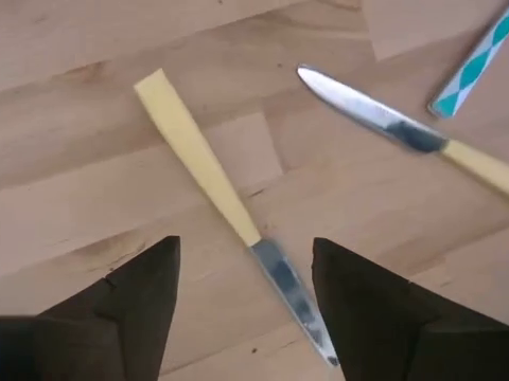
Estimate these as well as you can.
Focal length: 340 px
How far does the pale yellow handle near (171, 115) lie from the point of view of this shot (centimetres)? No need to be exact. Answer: 18 centimetres
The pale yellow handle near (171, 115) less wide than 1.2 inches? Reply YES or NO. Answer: YES
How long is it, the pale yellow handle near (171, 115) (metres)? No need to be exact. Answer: 0.11 metres
